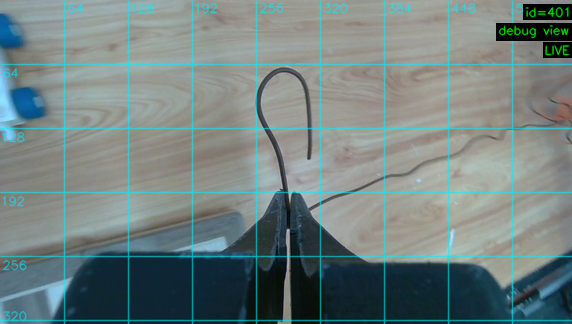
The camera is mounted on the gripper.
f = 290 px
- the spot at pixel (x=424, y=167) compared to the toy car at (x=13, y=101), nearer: toy car at (x=13, y=101)
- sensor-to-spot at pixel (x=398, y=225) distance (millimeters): 402
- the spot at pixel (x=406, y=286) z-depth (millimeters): 32
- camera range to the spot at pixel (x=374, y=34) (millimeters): 403
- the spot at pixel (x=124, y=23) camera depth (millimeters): 296
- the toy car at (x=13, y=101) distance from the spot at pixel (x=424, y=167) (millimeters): 466
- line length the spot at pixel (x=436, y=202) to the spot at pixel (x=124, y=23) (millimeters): 453
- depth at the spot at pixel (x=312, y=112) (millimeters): 365
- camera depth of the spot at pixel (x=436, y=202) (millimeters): 427
